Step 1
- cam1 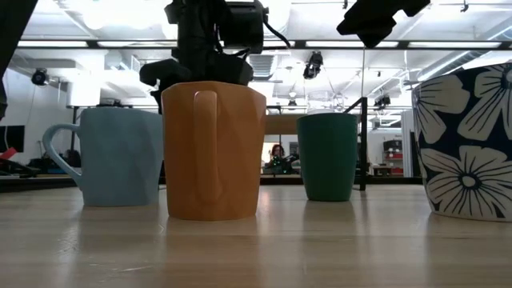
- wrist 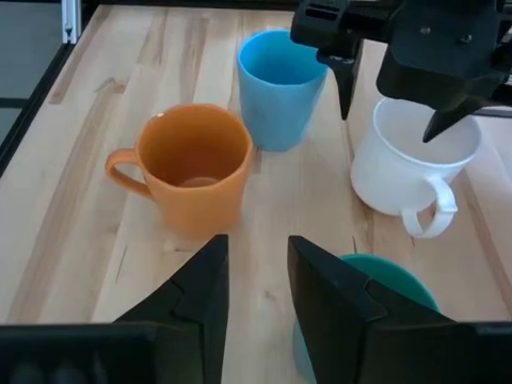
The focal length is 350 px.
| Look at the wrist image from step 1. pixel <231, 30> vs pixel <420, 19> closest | pixel <420, 19> |
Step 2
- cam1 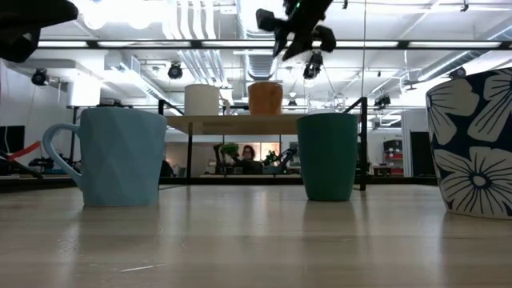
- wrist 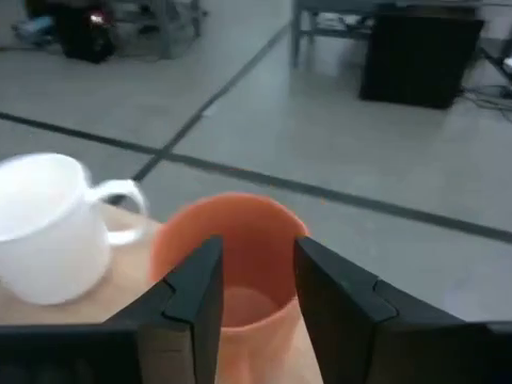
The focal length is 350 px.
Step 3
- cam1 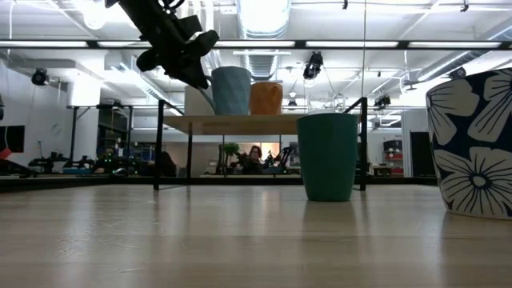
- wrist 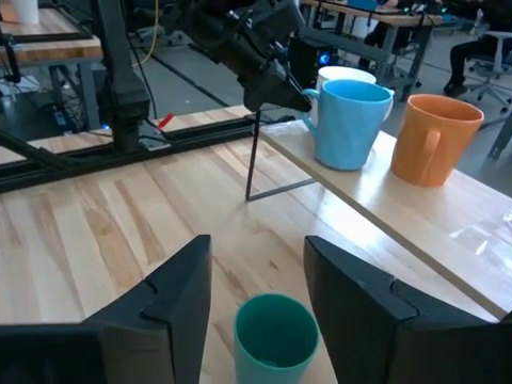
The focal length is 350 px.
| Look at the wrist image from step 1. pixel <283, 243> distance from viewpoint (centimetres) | 32.1 |
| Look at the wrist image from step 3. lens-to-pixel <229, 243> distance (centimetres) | 54.2 |
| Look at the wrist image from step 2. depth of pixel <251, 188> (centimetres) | 177.3 |
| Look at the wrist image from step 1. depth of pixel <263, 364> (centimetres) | 26.3 |
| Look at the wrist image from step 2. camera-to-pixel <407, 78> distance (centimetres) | 217.8 |
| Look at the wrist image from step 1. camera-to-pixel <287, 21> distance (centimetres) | 52.6 |
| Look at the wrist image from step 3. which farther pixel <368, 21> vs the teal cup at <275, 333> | pixel <368, 21> |
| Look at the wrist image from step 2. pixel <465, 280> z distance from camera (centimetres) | 134.2 |
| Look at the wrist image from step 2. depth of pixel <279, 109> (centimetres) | 231.3 |
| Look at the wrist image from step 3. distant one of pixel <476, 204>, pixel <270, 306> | pixel <476, 204> |
